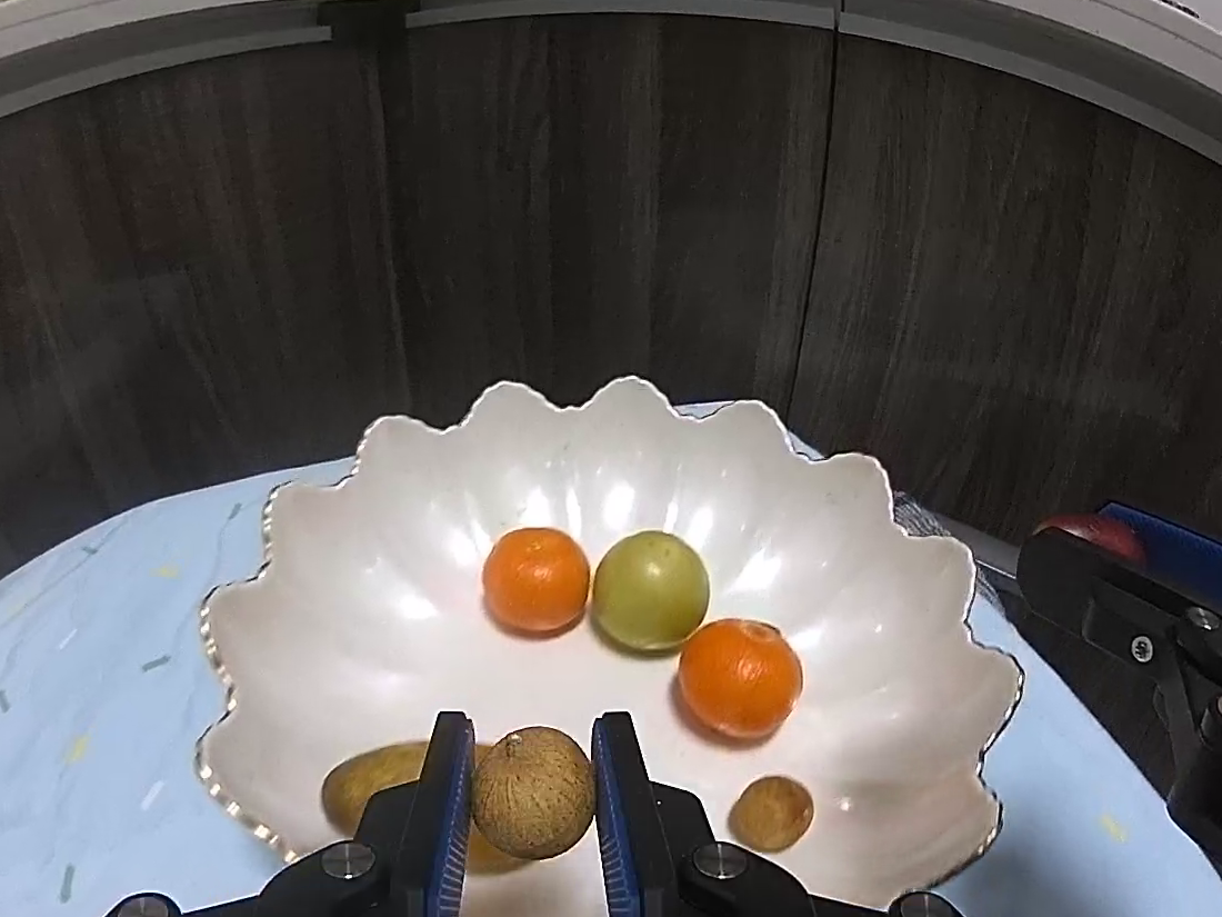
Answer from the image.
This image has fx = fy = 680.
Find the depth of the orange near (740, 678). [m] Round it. About 0.23 meters.
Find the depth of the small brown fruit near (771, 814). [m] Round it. About 0.20 meters.
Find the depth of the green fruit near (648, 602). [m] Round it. About 0.26 meters.
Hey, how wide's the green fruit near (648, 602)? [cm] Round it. About 5 centimeters.
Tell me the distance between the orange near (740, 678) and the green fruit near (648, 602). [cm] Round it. About 5 centimeters.
